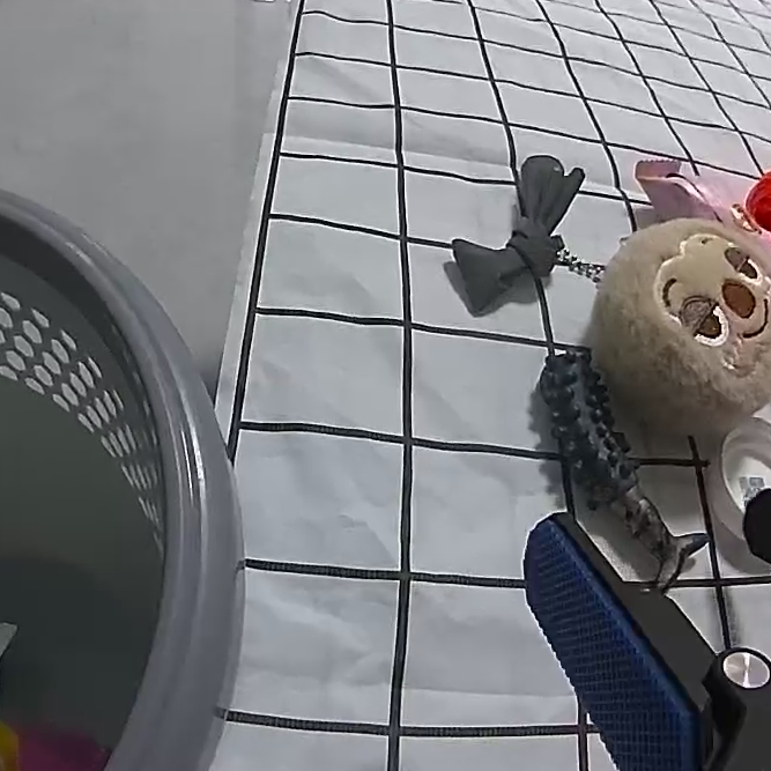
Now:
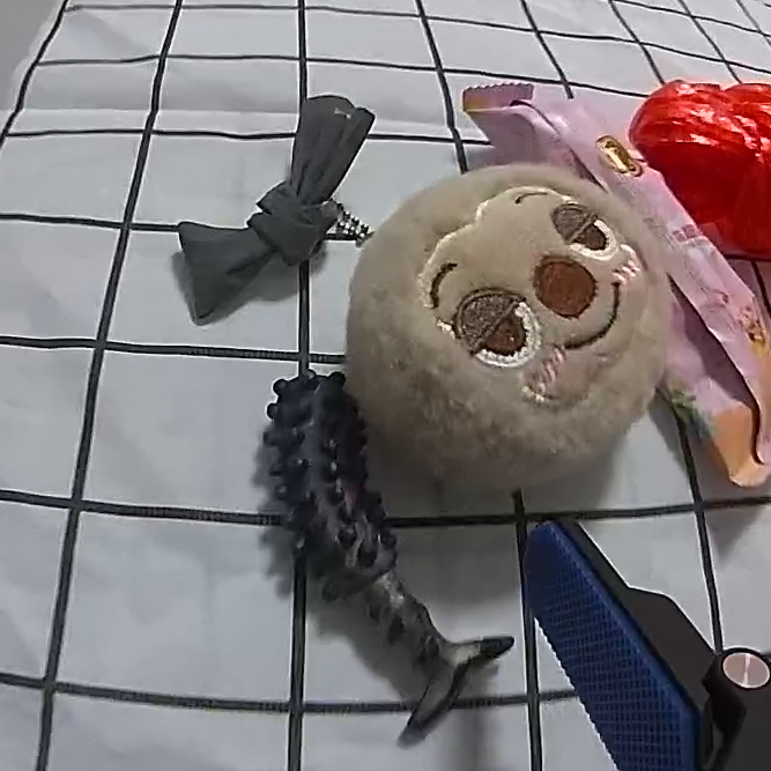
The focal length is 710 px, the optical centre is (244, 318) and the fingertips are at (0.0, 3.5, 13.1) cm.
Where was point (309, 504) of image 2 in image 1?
[585, 437]
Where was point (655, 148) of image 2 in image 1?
[768, 215]
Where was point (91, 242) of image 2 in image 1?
[377, 247]
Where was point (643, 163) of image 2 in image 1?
[759, 226]
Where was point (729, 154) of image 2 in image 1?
out of view
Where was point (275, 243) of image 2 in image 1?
[530, 261]
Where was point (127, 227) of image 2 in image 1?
[405, 239]
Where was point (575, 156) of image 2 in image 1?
[718, 217]
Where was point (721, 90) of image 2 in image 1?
out of view
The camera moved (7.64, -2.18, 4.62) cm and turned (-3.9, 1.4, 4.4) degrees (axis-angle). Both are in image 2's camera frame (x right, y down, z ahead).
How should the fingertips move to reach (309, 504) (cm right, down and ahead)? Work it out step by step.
Same point in image 1: (585, 437)
Lens distortion: too large to triangulate
Depth by eye ≈ 13.0 cm
Right of the camera = (x - centre x) · depth / focal length = (309 - 244) · 13.0 / 710 = 1.2 cm
Down from the camera = (y - centre y) · depth / focal length = (504 - 318) · 13.0 / 710 = 3.4 cm
From the fingertips = (right, down, depth) - fingertips = (1.2, 3.4, 13.0) - (0.0, 3.5, 13.1) = (1.2, -0.1, -0.1) cm
Between the fingers? yes
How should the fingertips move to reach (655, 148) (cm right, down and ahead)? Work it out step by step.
Same point in image 1: (768, 215)
Lens distortion: too large to triangulate
Depth by eye ≈ 17.2 cm
Right of the camera ≈ 11.6 cm
Down from the camera ≈ -4.8 cm
From the fingertips = (right, down, depth) - fingertips = (11.6, -4.8, 17.2) - (0.0, 3.5, 13.1) = (11.6, -8.3, 4.1) cm
Between the fingers? no
